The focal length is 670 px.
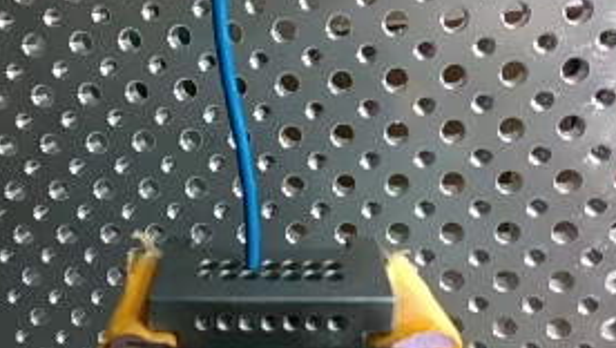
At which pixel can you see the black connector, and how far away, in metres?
[268, 293], 0.111 metres

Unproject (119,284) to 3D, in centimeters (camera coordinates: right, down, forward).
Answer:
(-8.2, 4.8, 28.7)

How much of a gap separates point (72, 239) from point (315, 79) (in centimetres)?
12.7

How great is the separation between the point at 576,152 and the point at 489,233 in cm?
4.2

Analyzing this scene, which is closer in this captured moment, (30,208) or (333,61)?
(333,61)

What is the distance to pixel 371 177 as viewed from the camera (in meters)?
0.261

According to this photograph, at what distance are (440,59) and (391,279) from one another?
0.139 meters

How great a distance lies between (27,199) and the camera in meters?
0.279

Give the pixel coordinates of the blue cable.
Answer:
(237, 101)

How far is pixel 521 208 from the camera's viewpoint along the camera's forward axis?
0.258 meters

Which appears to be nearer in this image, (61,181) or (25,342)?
(61,181)

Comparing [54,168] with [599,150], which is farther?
[54,168]

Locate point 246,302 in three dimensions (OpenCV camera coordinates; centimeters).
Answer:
(-1.0, 2.1, 10.9)

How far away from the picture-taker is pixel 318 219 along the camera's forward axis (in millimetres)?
268

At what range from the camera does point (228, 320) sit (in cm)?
11.1

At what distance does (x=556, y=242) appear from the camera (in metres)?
0.261

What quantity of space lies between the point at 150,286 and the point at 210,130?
0.152 meters

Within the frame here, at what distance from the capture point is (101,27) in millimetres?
255

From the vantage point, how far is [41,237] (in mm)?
284
